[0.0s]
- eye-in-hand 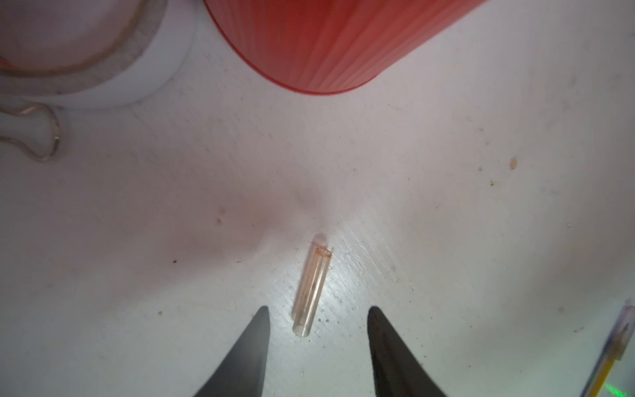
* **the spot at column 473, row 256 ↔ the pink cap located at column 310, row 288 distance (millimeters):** 115
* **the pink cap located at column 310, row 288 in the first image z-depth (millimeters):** 130
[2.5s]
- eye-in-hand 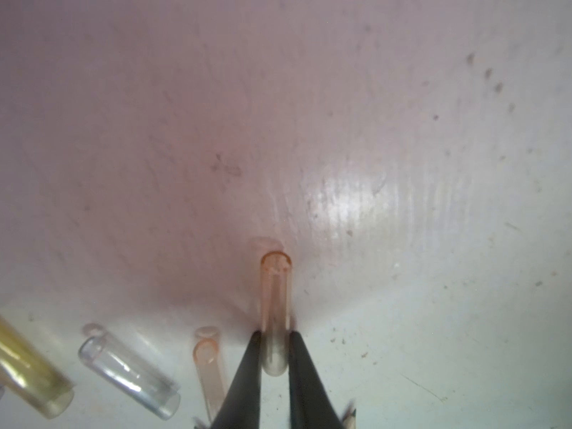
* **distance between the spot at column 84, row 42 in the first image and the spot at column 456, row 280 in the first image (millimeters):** 226
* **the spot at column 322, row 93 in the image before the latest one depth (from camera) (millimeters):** 111
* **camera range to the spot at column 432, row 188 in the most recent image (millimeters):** 72
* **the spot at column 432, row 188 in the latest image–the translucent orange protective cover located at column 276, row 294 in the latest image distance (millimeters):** 59
